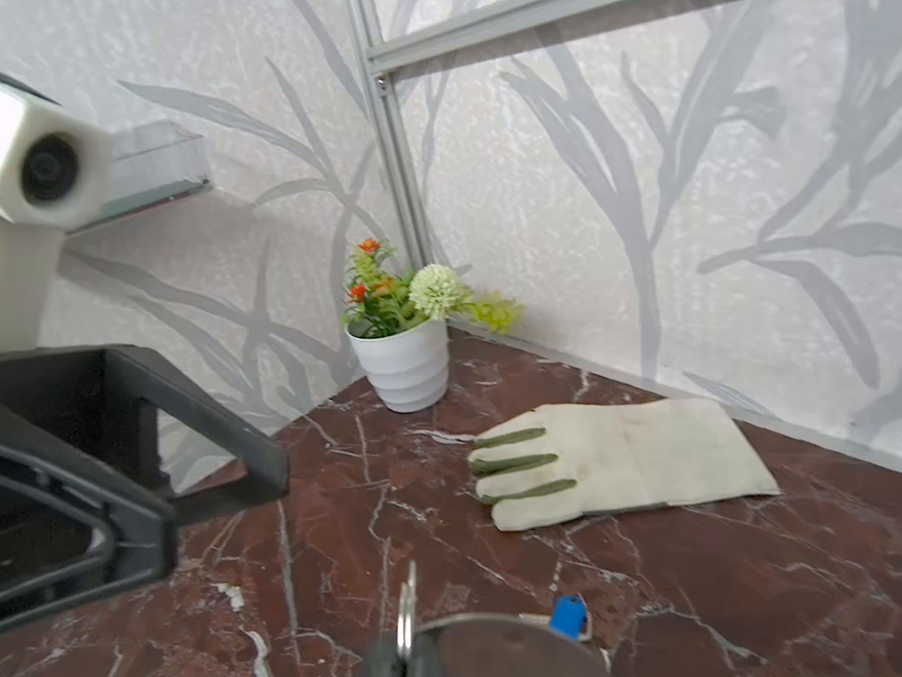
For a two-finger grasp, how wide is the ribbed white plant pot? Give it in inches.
4 inches
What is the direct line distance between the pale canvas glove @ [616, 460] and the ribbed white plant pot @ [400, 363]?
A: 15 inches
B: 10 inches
B
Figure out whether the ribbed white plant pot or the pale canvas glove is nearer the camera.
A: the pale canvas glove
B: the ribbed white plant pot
A
